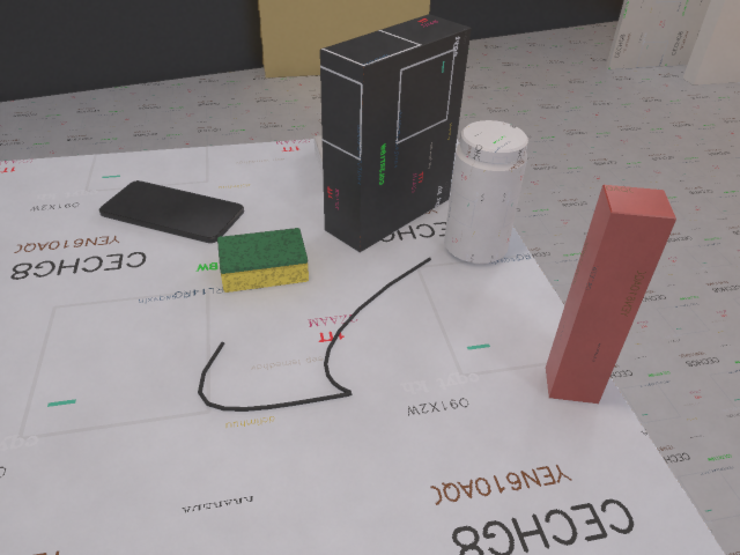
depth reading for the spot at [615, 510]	45 centimetres
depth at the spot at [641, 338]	173 centimetres
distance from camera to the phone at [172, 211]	72 centimetres
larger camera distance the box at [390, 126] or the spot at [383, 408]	The box at [390, 126]
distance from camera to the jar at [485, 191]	60 centimetres
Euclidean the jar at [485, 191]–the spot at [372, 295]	15 centimetres
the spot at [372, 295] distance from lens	63 centimetres
